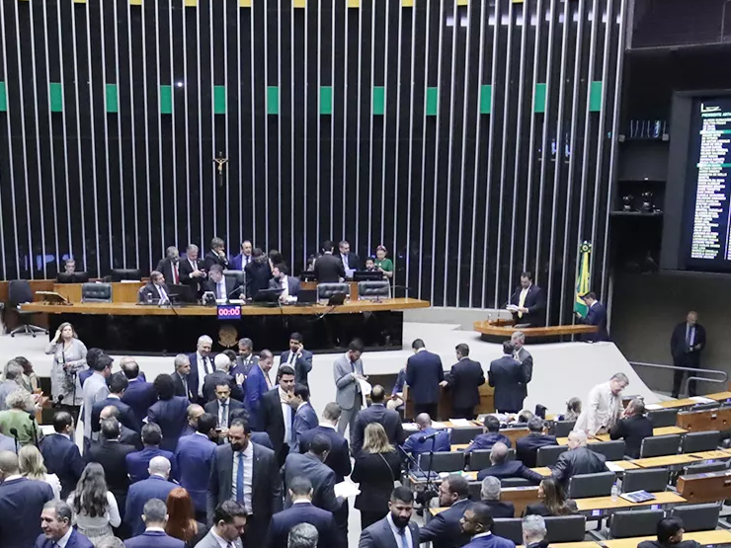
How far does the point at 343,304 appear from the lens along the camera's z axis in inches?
564

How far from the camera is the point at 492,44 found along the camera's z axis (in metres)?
17.5

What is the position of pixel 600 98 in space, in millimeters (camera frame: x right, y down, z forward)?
(3701, -2749, 17165)

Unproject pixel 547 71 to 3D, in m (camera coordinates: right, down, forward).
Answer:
(2.90, -3.22, 17.38)

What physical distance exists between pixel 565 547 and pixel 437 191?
442 inches

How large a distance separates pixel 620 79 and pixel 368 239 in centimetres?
473

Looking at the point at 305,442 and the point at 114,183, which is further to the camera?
the point at 114,183

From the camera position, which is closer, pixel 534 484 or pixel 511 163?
pixel 534 484

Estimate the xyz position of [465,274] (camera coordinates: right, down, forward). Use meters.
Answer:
(1.68, 0.04, 17.79)

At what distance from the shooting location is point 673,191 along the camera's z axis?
47.6 feet

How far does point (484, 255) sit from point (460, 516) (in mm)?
12139

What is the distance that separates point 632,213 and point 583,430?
28.4 ft

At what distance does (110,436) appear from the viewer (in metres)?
6.83

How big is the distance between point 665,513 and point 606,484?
76cm

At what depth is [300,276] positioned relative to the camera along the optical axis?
695 inches

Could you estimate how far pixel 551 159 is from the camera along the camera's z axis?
57.1ft

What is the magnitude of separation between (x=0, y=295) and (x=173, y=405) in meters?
9.49

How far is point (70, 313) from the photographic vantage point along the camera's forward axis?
13985mm

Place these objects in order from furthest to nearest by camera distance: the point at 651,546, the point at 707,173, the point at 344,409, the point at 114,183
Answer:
the point at 114,183, the point at 707,173, the point at 344,409, the point at 651,546

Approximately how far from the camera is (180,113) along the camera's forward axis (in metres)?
17.2

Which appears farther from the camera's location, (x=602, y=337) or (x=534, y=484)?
(x=602, y=337)

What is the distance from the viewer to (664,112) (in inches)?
654

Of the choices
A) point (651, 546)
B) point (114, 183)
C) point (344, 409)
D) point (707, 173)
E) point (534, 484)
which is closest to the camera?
point (651, 546)
